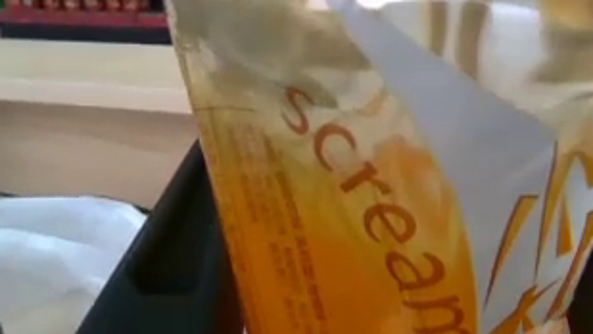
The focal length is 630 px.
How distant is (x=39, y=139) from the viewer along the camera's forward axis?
644 mm

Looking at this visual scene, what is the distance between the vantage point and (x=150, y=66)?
526mm

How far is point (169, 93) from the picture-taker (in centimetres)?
45.6

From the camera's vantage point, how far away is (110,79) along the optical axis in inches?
19.16

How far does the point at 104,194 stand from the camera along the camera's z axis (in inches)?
25.54

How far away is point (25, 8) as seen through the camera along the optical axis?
1904mm

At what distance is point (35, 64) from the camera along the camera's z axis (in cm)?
54.9

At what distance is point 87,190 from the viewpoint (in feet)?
2.144

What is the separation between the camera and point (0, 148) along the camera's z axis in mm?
665
